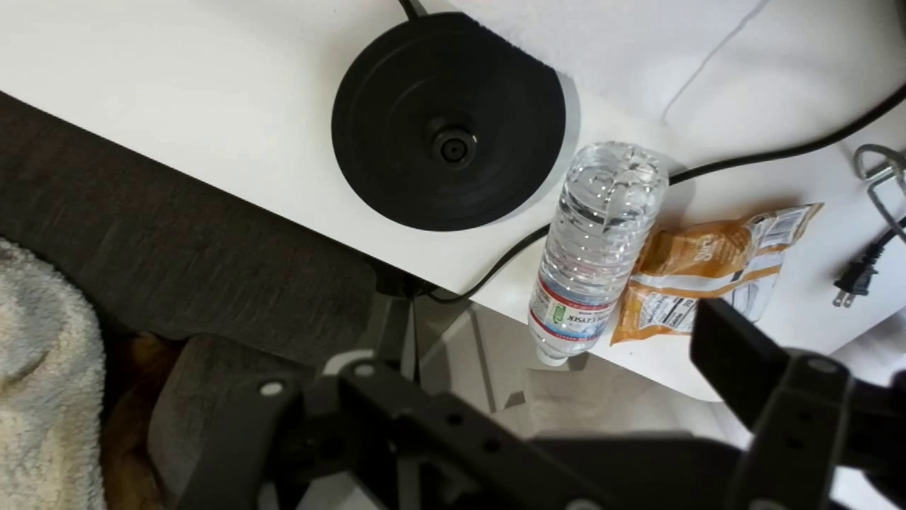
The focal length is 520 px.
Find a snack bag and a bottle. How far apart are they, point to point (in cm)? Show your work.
Snack bag: at (715, 261), depth ≈ 39.8 cm
Bottle: at (614, 186), depth ≈ 31.2 cm
Difference across the image ≈ 11.3 cm
Depth difference = 39.8 - 31.2 = 8.6 cm
Straight-line distance = √(difference across the image² + depth difference²) = √(11.3² + 8.6²) = 14.2 cm
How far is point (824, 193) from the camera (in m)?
0.413
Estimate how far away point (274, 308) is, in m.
0.854
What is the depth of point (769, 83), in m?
0.344
